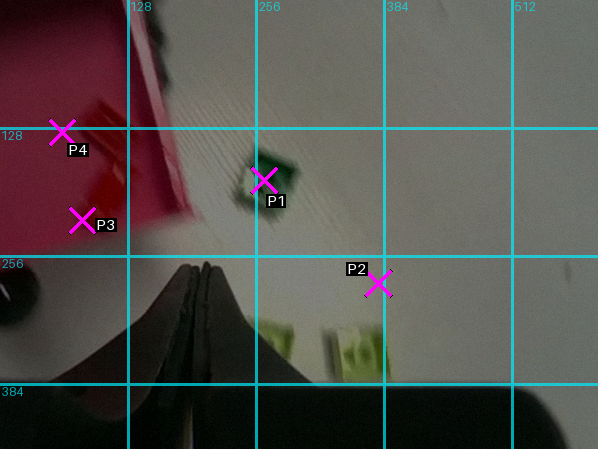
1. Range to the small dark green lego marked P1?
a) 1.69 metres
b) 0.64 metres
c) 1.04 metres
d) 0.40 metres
d
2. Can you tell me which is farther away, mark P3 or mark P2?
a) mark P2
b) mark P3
a
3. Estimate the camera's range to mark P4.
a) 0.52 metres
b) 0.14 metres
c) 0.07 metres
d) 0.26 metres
d
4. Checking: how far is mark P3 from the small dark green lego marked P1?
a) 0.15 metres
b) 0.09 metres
a
